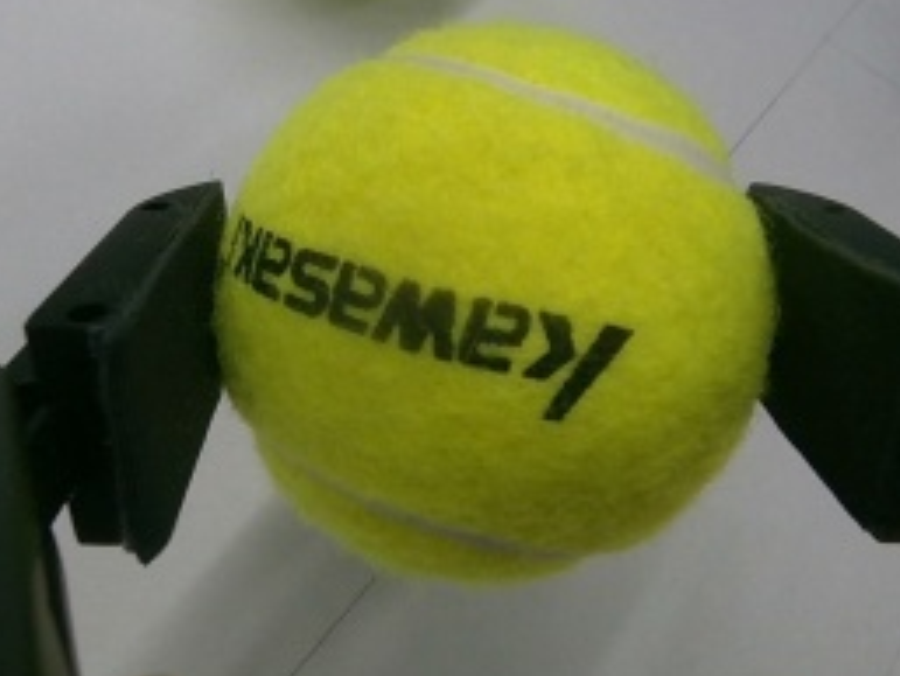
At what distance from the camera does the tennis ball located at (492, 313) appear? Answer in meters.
0.079

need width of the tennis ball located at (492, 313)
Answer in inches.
2.5

